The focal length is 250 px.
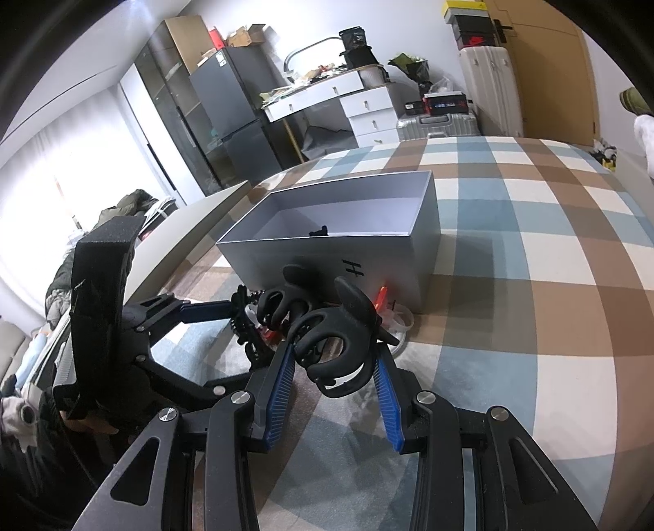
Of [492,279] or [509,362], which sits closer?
[509,362]

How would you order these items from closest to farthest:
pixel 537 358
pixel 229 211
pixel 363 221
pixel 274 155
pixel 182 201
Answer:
pixel 537 358
pixel 363 221
pixel 229 211
pixel 274 155
pixel 182 201

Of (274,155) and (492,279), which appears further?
(274,155)

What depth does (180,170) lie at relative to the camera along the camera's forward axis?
2.38 meters

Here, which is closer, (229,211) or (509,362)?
(509,362)

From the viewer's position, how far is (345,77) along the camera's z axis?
1222mm

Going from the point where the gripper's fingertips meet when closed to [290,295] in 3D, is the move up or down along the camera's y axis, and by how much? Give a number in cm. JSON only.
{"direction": "up", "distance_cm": 2.8}

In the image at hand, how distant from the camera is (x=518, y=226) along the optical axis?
18.9 centimetres

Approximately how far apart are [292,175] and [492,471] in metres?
0.60

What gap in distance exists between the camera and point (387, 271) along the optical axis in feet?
0.50

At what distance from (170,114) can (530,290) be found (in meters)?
3.11

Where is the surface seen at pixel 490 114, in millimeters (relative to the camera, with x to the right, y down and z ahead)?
(921, -1002, 1028)

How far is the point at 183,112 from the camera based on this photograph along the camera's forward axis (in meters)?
1.78

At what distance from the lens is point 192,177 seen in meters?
2.44

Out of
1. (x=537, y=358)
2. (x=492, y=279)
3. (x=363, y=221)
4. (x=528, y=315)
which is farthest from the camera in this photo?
(x=363, y=221)

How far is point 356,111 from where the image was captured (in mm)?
1405

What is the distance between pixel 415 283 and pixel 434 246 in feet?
0.19

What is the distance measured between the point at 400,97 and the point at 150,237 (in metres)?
1.83

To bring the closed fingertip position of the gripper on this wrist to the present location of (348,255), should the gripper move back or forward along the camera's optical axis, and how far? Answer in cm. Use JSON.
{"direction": "forward", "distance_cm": 2.7}

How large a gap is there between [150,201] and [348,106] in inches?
67.49

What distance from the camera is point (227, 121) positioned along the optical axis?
1.70m

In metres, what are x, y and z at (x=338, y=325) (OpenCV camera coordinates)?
(0.002, 0.019, 0.114)

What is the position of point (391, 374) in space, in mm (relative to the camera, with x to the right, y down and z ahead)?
(22, 35, 91)

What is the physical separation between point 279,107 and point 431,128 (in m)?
1.16

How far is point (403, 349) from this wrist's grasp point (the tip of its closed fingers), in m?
0.05

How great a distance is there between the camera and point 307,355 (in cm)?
11.5

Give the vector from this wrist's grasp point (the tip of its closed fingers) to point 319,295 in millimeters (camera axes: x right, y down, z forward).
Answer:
(-13, -28, 64)
